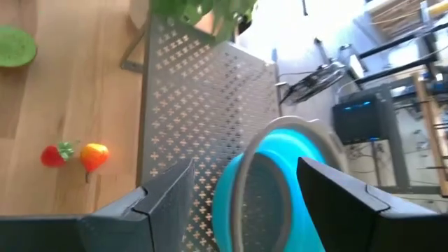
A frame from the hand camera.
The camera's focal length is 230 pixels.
<question>Sliding the camera sideways to centre the strawberry located at <57, 154>, which way should it move, left or right?</question>
<answer>left</answer>
<question>From which side should air be blown at the fruit located at <94, 151> to move it away from the photo's middle, left or right?</question>
<answer>right</answer>
